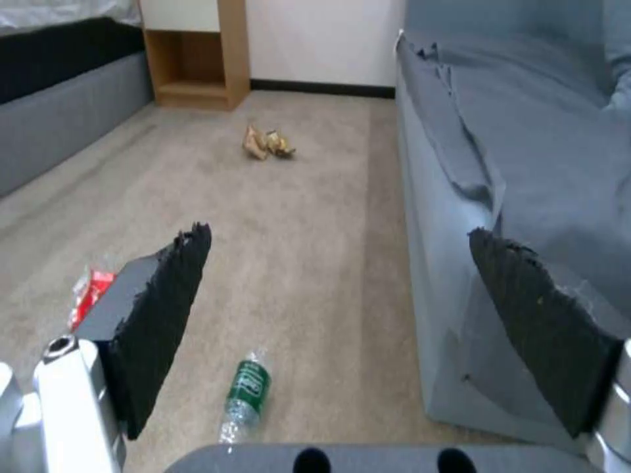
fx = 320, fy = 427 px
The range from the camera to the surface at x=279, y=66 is 180 centimetres.
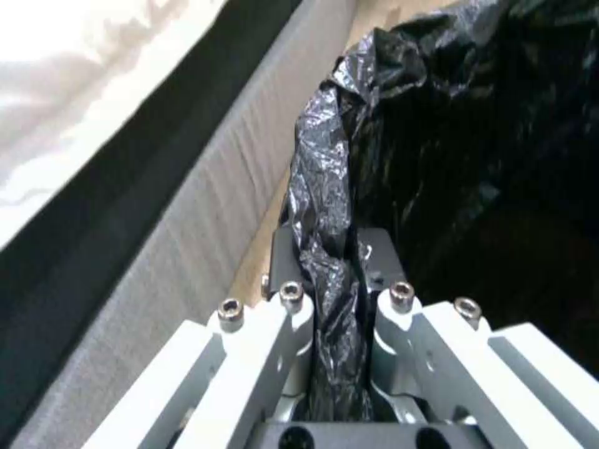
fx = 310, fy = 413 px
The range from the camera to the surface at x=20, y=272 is 25 centimetres.
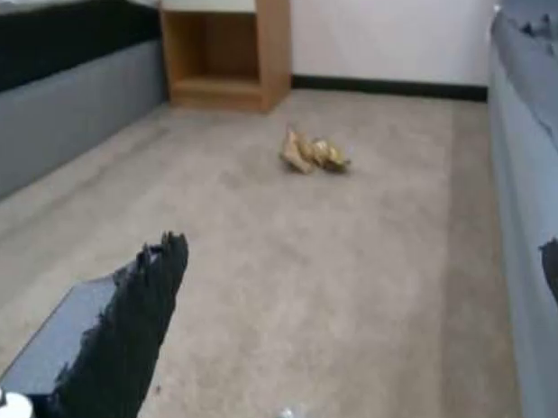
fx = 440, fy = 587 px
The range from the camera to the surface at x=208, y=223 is 107 centimetres.
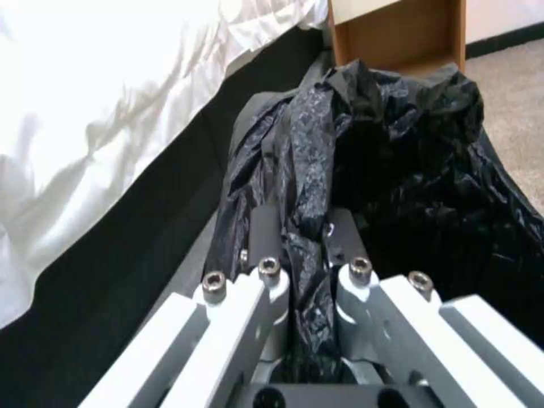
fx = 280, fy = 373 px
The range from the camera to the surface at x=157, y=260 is 36 centimetres.
